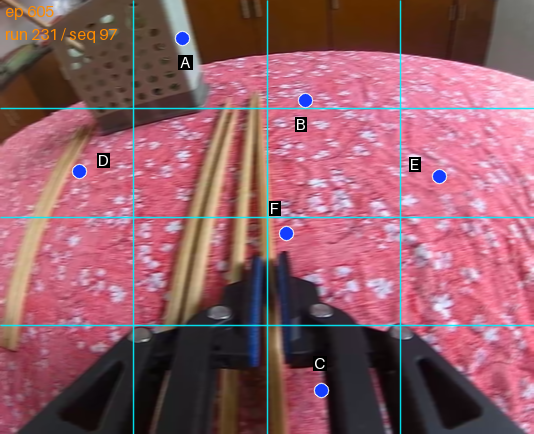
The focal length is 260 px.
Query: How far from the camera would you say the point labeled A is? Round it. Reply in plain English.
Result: About 0.17m from the camera.
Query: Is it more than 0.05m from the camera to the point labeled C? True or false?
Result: True
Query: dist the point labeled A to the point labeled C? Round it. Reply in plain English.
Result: About 0.25m.
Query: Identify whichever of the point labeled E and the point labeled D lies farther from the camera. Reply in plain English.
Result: Farther: the point labeled D
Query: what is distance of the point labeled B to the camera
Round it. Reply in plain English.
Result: Estimated at 0.21m.
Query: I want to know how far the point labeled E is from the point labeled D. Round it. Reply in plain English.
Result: Somewhere around 0.31m.
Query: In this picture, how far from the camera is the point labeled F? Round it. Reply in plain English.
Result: Somewhere near 0.14m.
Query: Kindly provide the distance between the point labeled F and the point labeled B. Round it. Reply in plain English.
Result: Looks like 0.14m.
